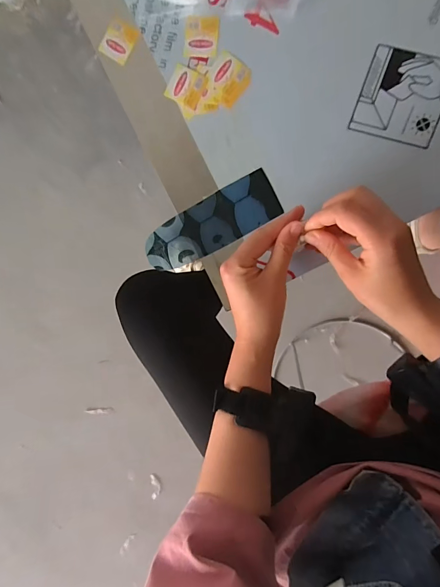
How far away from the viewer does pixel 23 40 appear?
3.086 ft

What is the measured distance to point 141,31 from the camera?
422 millimetres

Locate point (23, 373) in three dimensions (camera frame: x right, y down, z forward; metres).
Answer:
(-0.563, 0.231, 1.006)

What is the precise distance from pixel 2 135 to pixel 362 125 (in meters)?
0.97

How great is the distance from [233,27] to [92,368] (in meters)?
0.86

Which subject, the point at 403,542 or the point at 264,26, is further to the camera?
the point at 264,26

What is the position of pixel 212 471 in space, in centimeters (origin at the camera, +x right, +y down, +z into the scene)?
(-0.6, 16.2, 30.8)

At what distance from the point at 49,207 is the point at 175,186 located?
0.69 meters

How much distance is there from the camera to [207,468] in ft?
1.03

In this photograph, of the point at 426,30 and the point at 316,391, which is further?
the point at 316,391

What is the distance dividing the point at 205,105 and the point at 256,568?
474 millimetres

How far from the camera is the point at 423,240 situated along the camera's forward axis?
1.822ft

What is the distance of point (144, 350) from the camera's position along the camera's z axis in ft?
1.39

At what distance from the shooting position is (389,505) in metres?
0.32

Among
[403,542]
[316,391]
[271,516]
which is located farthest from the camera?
[316,391]

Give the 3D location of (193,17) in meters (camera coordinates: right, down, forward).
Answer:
(-0.030, -0.320, 0.411)

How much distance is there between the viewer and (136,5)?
42.0 cm

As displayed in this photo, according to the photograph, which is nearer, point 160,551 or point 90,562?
point 160,551

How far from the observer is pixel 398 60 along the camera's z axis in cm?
37.5

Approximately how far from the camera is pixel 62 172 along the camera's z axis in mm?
964

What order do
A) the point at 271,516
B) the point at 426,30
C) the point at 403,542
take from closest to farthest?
the point at 403,542 < the point at 271,516 < the point at 426,30

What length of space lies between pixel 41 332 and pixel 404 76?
100.0 centimetres

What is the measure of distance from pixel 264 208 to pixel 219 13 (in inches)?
8.98
